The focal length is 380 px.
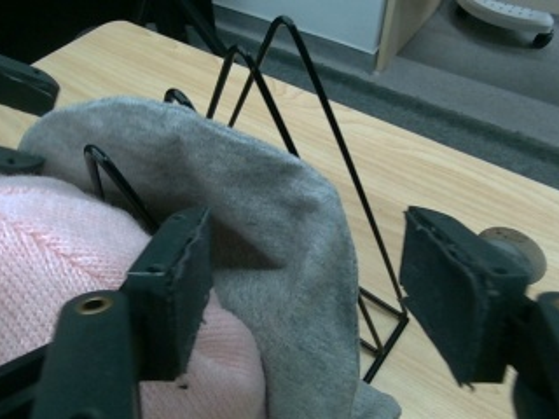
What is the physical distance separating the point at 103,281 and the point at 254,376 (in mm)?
57

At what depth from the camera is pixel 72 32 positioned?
55.87 inches

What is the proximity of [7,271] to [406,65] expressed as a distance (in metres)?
1.53

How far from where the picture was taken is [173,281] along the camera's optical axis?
64 mm

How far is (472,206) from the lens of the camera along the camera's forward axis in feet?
1.01

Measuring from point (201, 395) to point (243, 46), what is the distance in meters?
1.62

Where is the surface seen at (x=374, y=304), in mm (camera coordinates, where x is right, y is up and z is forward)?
(65, -65, 261)

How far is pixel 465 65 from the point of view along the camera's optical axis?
139.1 centimetres

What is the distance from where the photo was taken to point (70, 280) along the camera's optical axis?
0.263 ft

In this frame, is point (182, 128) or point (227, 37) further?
point (227, 37)

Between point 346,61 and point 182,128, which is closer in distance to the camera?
point 182,128

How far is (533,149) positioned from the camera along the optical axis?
44.63 inches

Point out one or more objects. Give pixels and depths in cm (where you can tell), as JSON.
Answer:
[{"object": "wires", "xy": [315, 105]}, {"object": "grey cloth", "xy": [271, 227], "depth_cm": 13.2}]

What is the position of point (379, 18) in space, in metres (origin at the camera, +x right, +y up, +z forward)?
(0.331, 0.630, 1.249)

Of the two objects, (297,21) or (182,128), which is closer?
(182,128)

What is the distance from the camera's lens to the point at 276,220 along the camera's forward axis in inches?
5.11

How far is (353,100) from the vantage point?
130.5 cm

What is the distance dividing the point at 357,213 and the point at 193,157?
0.21m
